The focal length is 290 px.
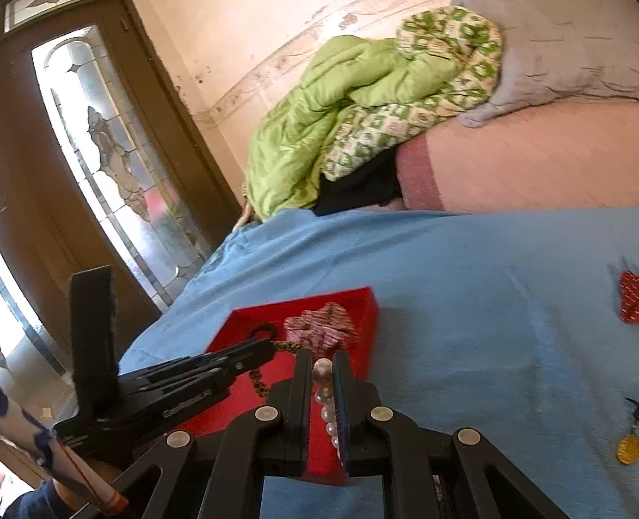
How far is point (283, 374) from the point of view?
1.045 ft

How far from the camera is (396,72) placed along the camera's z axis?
1.668ft

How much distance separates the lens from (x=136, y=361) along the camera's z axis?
495 mm

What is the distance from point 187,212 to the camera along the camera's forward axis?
111.8 centimetres

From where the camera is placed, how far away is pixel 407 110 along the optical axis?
50.7cm

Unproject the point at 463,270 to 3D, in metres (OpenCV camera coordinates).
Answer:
(0.197, 0.012, 0.351)

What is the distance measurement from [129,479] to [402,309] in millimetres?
339

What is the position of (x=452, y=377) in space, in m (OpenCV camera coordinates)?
(0.126, 0.108, 0.227)

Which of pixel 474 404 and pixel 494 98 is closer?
pixel 474 404

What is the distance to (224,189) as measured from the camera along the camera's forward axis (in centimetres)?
124.0

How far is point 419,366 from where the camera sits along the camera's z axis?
25.7cm

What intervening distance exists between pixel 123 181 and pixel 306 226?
0.815m

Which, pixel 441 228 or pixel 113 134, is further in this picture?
pixel 113 134

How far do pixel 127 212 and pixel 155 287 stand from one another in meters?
0.326

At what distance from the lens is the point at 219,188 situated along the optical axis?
122.4 cm

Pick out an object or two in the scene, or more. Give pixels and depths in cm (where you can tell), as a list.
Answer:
- pearl bracelet (328, 409)
- glass door (106, 164)
- blue sheet (485, 289): 30.2 cm

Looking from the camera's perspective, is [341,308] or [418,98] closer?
[341,308]

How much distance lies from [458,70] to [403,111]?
0.154 meters
